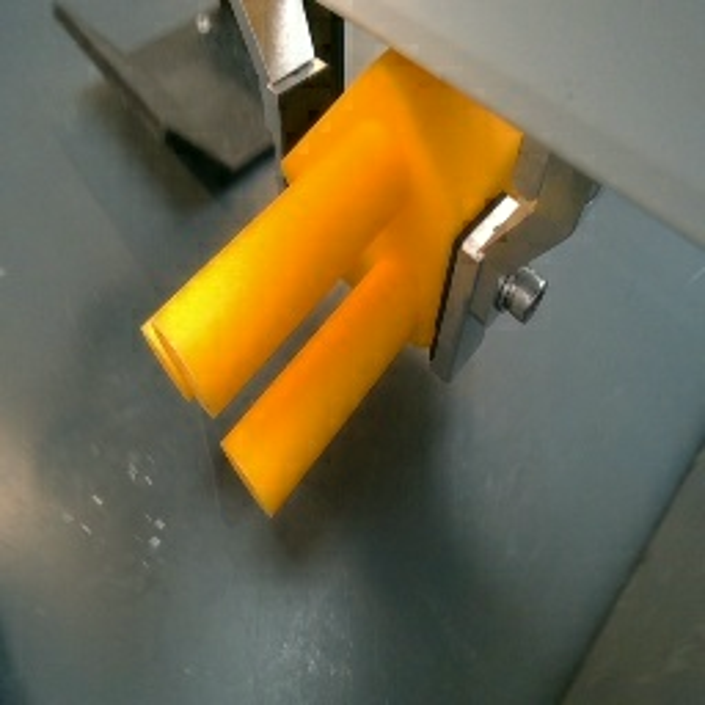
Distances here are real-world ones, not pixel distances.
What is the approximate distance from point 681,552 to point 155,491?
0.165 metres

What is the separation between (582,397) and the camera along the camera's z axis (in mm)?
163

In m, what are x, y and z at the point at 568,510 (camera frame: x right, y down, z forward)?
(0.075, 0.039, 0.144)

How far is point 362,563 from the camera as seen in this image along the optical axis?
0.451ft

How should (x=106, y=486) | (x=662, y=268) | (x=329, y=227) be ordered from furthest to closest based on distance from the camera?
(x=662, y=268)
(x=106, y=486)
(x=329, y=227)

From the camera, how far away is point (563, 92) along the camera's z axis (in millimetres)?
78

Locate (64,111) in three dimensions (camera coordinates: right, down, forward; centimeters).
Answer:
(-16.4, -10.7, 25.0)

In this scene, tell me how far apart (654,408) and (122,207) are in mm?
243

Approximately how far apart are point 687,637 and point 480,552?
52mm

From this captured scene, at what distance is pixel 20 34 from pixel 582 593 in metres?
0.398

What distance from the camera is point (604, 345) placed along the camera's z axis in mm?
173

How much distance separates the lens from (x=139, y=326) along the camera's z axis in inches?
7.11

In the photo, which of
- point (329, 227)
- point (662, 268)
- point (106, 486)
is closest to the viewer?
point (329, 227)

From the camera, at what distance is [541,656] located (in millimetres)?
125

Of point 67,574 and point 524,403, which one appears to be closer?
point 67,574

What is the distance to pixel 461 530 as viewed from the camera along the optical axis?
0.465 feet

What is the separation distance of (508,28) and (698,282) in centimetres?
16.5

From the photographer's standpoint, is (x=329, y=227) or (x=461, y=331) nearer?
(x=329, y=227)

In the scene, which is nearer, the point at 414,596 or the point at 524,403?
the point at 414,596

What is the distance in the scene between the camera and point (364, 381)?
149 mm

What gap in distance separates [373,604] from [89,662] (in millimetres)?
85

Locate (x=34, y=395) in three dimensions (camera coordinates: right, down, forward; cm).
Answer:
(-12.1, 1.2, 16.6)

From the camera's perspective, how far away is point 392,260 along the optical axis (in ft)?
0.503
